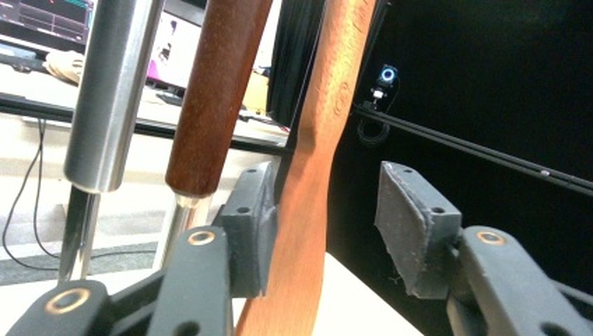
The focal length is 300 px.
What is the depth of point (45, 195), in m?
1.190
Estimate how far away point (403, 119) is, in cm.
133.7
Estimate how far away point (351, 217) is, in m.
1.510
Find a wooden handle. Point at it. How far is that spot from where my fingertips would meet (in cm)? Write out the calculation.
Where the fingertips would meet: at (322, 188), depth ~ 11.4 cm
Wooden handle: at (235, 17), depth ~ 8.3 cm
Ahead = object depth - fingertip depth = 8.3 - 11.4 = -3.1 cm
Right of the fingertips ~ -2.7 cm
Down from the fingertips ~ -4.9 cm
Total distance = sqrt(ahead**2 + right**2 + down**2) = sqrt((-3.1)**2 + (-2.7)**2 + (-4.9)**2) = 6.4 cm
